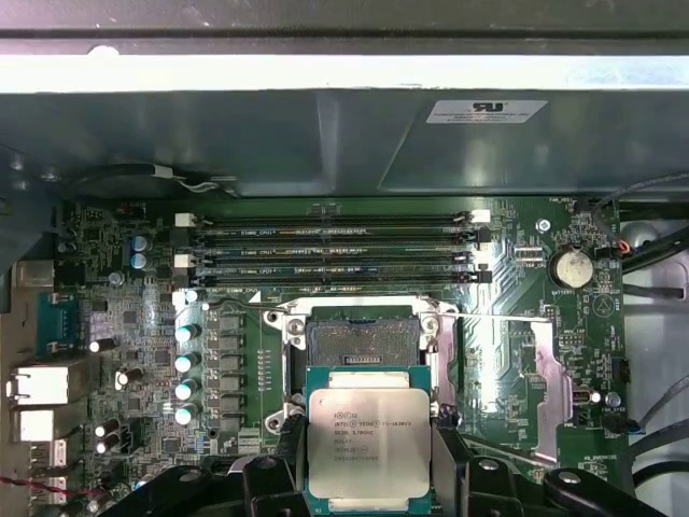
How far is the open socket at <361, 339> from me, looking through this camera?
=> ~224 mm
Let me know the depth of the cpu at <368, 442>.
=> ~149 mm
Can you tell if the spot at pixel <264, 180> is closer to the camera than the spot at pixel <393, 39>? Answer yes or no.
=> no
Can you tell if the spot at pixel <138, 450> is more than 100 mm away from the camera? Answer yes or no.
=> yes
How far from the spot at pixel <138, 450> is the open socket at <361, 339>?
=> ~131 mm
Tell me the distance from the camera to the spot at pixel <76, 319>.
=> ~222 mm
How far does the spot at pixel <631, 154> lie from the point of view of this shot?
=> ~162 mm
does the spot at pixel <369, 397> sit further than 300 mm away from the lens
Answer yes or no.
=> no
